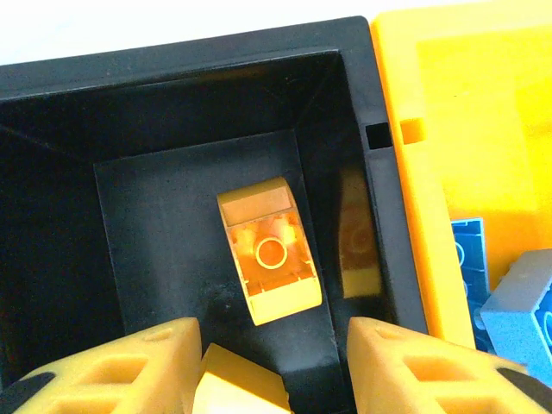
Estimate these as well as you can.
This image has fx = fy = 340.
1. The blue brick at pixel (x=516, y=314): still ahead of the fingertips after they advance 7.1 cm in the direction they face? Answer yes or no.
no
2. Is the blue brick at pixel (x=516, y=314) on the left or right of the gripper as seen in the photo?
right
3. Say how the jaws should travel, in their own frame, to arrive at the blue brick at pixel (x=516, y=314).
9.4 cm right / 2.1 cm down / 3.0 cm forward
